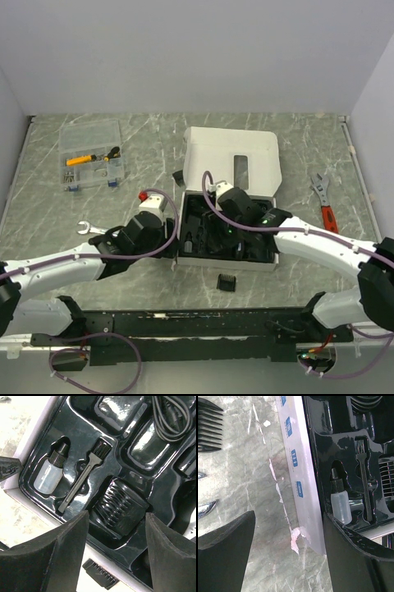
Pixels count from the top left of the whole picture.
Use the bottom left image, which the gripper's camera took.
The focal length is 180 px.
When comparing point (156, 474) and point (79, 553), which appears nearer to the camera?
point (79, 553)

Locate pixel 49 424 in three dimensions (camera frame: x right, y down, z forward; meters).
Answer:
(-0.042, -0.062, 0.165)

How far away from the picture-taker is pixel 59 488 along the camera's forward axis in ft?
0.59

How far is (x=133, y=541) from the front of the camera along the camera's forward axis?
0.17 metres

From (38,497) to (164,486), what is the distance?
12.2 cm

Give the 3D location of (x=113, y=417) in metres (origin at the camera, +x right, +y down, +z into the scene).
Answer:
(0.014, -0.067, 0.154)

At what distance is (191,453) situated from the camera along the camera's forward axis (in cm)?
13.4

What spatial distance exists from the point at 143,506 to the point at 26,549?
10.8cm

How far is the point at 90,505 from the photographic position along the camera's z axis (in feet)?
0.56

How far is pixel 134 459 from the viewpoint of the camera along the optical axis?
0.509ft

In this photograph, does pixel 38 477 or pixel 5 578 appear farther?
pixel 38 477

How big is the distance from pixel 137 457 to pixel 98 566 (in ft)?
0.49

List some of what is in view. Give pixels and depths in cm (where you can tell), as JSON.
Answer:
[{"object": "comb attachment", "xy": [119, 506], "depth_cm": 16.4}, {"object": "black cable", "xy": [169, 416]}, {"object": "black tray", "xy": [81, 428], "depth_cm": 15.7}, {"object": "small bottle", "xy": [48, 474], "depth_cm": 17.7}, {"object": "brush", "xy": [81, 477], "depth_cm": 16.8}]

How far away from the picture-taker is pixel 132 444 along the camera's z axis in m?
0.15

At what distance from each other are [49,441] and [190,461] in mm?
124

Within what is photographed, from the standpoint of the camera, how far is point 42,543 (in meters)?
0.08

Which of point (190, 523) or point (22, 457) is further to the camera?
point (22, 457)

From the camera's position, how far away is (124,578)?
174mm
